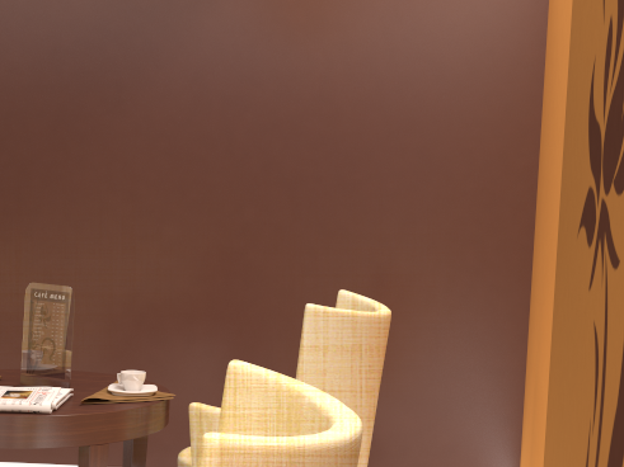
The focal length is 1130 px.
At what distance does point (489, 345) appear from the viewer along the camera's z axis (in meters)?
4.94

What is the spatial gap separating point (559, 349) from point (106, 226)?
2632 mm

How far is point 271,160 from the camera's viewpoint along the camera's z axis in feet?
16.6

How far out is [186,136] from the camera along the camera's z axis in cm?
509

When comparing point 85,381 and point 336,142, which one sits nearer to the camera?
point 85,381

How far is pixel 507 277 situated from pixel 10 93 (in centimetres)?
234

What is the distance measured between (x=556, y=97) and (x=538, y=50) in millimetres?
1017

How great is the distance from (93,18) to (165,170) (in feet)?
2.44

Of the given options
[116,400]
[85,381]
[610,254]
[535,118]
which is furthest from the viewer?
[535,118]

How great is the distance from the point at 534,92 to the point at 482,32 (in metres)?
0.35

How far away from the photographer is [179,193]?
5093mm

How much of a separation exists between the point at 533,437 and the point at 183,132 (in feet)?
6.84

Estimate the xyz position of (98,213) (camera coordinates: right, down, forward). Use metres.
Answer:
(-0.94, -0.09, 5.12)

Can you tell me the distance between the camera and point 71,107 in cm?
511

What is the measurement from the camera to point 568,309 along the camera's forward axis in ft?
9.29

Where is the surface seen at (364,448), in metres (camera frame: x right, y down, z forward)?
(0.17, 0.71, 3.70)

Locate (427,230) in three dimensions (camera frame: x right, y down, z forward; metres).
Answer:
(0.51, -0.01, 4.97)

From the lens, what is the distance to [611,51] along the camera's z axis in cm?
217

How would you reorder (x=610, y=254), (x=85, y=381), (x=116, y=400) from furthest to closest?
(x=85, y=381) > (x=116, y=400) > (x=610, y=254)

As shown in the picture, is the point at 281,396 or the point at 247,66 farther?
the point at 247,66

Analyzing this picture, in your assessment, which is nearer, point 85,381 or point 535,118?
point 85,381

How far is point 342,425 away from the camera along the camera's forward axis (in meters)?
1.71

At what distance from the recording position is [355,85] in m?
5.00
